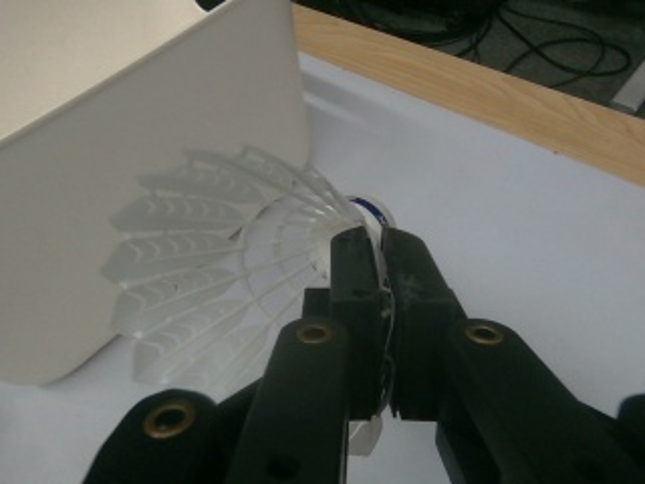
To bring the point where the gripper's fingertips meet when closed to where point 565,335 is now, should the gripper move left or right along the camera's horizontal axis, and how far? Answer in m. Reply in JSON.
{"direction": "right", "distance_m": 0.124}

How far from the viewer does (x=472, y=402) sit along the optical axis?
0.061 m

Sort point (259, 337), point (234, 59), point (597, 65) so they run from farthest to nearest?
point (597, 65), point (234, 59), point (259, 337)

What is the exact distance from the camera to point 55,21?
1.000 feet

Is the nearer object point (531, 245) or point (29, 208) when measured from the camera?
point (29, 208)

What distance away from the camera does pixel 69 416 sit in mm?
247

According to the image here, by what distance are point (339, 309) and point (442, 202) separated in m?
0.240

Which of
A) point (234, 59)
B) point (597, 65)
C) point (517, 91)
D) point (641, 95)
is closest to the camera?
point (234, 59)

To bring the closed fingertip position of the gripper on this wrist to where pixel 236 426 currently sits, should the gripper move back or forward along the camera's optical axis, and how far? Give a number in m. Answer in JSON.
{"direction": "back", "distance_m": 0.046}

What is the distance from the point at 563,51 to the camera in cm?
137.4

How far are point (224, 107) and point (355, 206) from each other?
10.8 cm

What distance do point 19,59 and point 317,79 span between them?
229 mm

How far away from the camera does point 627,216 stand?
27.9 centimetres

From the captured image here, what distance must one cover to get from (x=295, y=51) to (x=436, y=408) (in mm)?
225

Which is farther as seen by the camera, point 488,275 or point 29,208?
point 488,275

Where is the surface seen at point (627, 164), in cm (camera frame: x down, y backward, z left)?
(-6.0, -33.0, -23.4)

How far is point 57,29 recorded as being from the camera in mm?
308

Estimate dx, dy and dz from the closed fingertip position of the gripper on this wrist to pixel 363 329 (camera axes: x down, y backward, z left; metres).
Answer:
(0.010, 0.032, 0.003)

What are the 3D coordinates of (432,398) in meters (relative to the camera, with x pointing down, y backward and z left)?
(0.029, -0.080, -0.020)

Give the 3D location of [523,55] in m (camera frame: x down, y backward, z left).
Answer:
(-0.599, -1.388, -0.644)

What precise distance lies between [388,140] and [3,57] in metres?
0.274

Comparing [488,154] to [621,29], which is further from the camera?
[621,29]

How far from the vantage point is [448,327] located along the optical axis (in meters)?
0.077

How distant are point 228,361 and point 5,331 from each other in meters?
0.129

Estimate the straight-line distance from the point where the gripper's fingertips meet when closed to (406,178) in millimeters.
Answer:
220

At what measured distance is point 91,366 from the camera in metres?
0.263

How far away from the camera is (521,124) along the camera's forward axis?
0.368 metres
